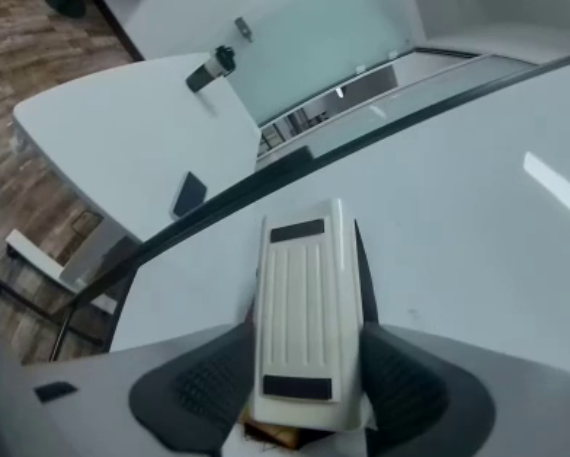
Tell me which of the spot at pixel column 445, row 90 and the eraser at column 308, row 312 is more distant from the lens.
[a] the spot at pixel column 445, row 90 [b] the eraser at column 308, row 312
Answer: [a] the spot at pixel column 445, row 90
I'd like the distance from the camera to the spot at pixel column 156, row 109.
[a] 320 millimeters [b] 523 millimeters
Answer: [b] 523 millimeters
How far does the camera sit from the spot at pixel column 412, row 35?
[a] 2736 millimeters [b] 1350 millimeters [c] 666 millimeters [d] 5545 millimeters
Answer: [b] 1350 millimeters
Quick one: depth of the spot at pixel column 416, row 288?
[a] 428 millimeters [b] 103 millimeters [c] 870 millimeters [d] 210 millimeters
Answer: [b] 103 millimeters
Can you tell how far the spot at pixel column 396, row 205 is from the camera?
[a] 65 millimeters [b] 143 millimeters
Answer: [b] 143 millimeters
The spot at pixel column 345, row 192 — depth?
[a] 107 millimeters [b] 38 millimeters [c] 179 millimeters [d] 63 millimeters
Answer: [c] 179 millimeters
